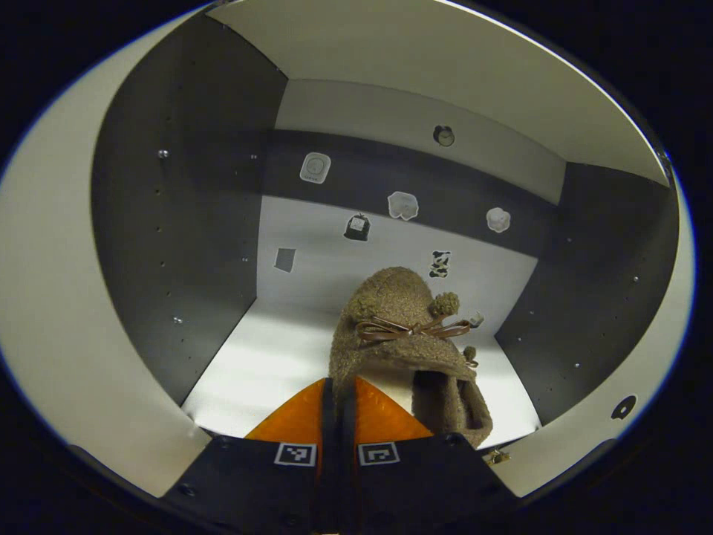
What's the camera depth reading for point column 517, row 145?
a) 7.8 in
b) 15.8 in
c) 11.1 in
c
From where this photo was taken, how far away is point column 375, row 117?
a) 24.1 in
b) 10.8 in
c) 16.1 in
b
Assess if point column 365, row 397 is at a larger distance from the camera than point column 526, row 175.
a) Yes
b) No
b
What depth does the camera see point column 350, row 238 at?
a) 23.3 in
b) 14.5 in
b
What's the depth to point column 347, row 443?
a) 1.2 in
b) 2.4 in
b
From where this photo was taken, how far away is point column 494, row 328?
a) 4.9 in
b) 19.1 in
c) 9.7 in
b
How far apart are point column 350, row 238 and point column 494, row 328 in real space, point to point?
a) 23.5 in
b) 16.5 in
b
